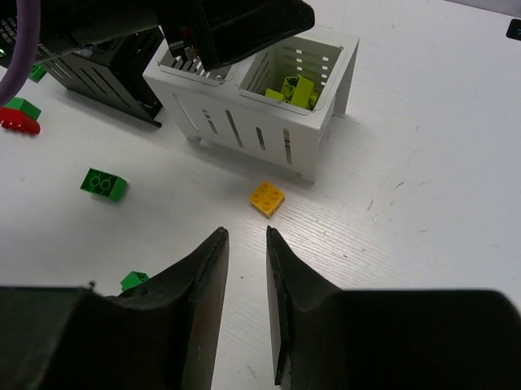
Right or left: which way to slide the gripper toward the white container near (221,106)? Looks like left.
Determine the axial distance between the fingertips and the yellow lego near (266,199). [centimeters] 15.7 cm more.
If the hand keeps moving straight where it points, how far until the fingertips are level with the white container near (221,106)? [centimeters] Approx. 18.4 cm.
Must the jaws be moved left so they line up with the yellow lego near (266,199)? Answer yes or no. No.
